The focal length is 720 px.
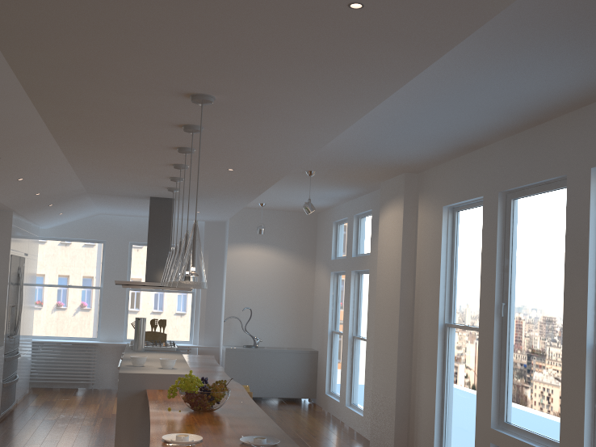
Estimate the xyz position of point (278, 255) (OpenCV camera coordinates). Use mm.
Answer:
(-289, 460, 10408)

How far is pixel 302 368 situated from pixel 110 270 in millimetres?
3153

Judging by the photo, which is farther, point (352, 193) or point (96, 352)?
point (96, 352)

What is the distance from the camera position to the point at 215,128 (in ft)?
14.6

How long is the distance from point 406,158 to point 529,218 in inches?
55.7

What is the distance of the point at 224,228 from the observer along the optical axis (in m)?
10.7

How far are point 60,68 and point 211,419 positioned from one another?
2378 millimetres

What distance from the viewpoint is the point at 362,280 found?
8626mm

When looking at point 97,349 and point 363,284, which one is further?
point 97,349

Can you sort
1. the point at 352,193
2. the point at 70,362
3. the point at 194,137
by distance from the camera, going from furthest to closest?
the point at 70,362, the point at 352,193, the point at 194,137

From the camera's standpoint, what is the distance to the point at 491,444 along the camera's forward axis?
502 centimetres

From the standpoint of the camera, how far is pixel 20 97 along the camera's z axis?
3.84 metres

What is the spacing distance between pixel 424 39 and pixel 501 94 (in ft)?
4.82

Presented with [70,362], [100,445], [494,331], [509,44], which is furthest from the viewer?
[70,362]

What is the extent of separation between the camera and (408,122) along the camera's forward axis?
482 cm

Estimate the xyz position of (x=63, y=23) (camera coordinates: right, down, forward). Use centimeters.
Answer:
(-90, -76, 276)

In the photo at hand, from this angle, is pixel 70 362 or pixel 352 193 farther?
pixel 70 362

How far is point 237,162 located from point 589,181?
8.54 ft

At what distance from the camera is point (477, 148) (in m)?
5.53

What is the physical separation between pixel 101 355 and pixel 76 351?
1.17 feet

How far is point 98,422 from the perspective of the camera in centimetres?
779

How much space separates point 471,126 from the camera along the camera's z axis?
4.85m

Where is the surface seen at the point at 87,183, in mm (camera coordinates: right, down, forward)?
(-2103, -403, 7139)
